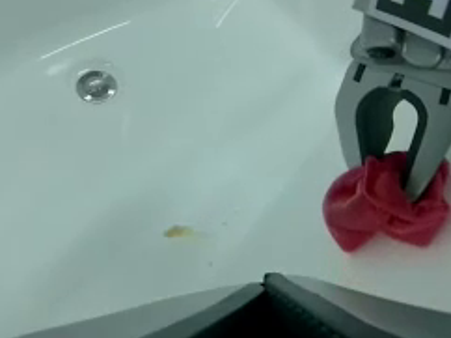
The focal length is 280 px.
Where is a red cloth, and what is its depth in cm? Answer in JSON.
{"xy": [366, 202], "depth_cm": 19.7}
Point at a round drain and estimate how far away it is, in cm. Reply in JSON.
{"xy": [94, 86], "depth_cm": 42.5}
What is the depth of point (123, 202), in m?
0.366
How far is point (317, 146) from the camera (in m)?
0.519
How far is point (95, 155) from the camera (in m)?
0.380
